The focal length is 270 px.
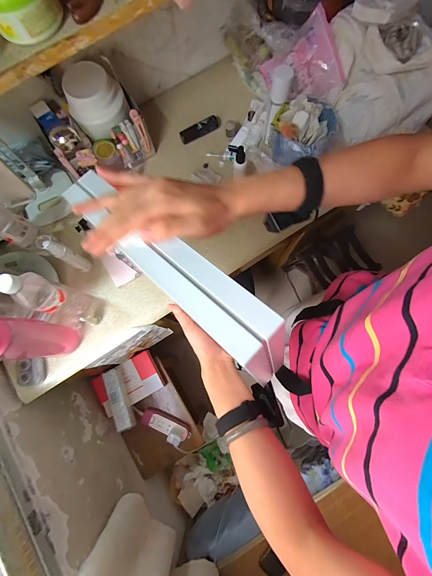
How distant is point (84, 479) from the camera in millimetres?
654

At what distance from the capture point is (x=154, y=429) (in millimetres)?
901

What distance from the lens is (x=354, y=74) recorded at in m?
0.587

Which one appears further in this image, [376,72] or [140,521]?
[140,521]

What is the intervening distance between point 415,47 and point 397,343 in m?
0.654

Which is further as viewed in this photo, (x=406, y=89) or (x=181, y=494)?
(x=181, y=494)

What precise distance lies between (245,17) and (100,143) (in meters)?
0.467

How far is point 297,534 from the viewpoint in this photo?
285 mm

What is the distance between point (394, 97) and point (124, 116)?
1.886 feet

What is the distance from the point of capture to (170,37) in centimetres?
65.6

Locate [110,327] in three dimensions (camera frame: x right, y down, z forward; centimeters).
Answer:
(-25.0, 9.5, 63.4)

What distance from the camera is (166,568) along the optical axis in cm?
59.4

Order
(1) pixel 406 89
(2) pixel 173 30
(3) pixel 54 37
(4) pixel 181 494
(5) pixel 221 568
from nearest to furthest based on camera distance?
(3) pixel 54 37, (1) pixel 406 89, (2) pixel 173 30, (5) pixel 221 568, (4) pixel 181 494

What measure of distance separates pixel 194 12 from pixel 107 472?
3.876ft

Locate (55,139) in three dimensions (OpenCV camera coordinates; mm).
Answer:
(-338, -312, 573)

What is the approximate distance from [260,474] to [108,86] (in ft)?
2.441

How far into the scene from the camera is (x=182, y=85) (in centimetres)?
76.7

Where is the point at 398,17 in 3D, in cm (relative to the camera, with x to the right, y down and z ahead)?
(35.2, -52.1, 52.0)

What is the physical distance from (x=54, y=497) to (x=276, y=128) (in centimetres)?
91.2

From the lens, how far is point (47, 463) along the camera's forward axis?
0.596 m

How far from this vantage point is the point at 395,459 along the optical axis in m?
0.181

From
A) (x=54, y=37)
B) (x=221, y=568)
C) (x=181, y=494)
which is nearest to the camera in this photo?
(x=54, y=37)

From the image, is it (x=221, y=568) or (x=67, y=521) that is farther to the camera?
(x=221, y=568)
